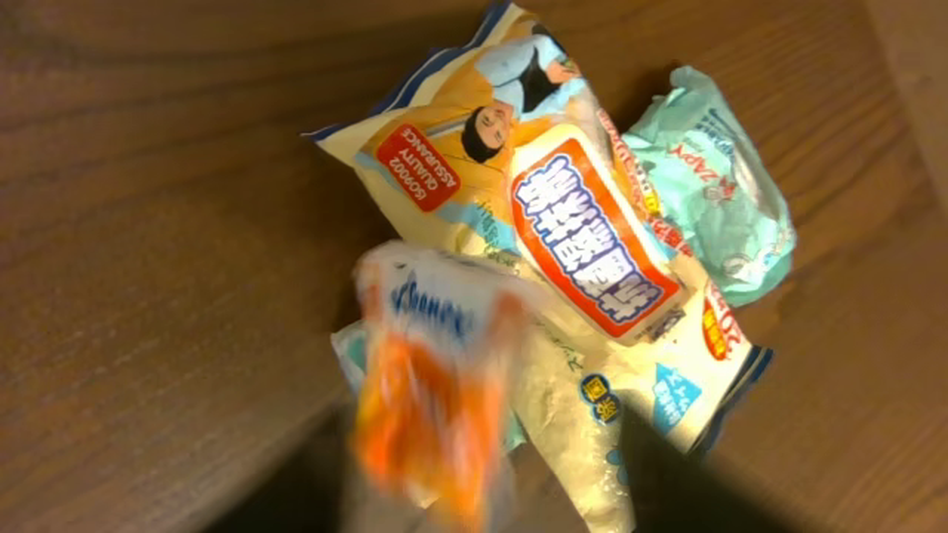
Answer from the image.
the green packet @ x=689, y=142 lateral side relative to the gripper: Right.
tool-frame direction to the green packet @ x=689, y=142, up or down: Up.
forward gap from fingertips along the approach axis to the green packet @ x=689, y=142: 18.0 cm.
